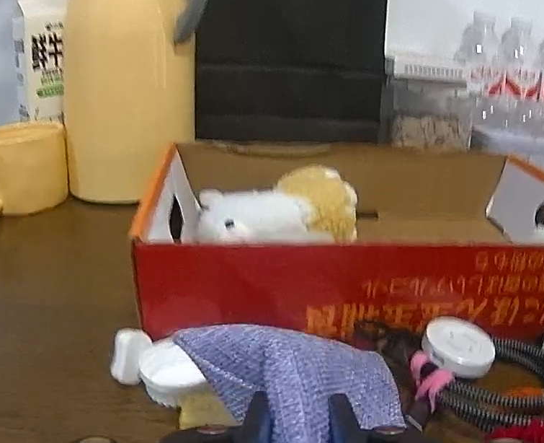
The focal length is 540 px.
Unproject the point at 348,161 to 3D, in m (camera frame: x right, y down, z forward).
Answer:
(0.069, -0.055, 0.486)

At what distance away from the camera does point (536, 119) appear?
71.0 centimetres

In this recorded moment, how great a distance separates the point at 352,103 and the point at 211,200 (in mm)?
305

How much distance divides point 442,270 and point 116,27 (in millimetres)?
369

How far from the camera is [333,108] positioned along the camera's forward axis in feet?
2.113

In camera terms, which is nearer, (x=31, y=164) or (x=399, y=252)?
(x=399, y=252)

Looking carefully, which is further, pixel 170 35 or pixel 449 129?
pixel 449 129

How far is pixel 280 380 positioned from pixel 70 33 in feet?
1.477

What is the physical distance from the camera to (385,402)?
0.155 metres

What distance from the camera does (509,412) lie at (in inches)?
8.81

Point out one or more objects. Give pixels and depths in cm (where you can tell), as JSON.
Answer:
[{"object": "white round puck", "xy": [455, 346], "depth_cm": 26.4}, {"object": "purple knitted cloth", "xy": [290, 369]}, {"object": "black paper bag", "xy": [290, 29], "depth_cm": 61.8}, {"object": "plush toy", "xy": [275, 216], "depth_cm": 38.3}, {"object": "yellow mug", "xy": [16, 169], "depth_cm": 48.1}, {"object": "red cardboard box", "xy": [377, 288], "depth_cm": 27.7}]

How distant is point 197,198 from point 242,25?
0.831 ft

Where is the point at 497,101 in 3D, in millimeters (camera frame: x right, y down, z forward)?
(315, -175, 702)

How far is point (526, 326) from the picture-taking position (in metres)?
0.299

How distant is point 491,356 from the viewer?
0.856 feet

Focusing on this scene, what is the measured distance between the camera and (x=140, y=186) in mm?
521

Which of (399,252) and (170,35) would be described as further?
(170,35)

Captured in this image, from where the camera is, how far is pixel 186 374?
250 millimetres
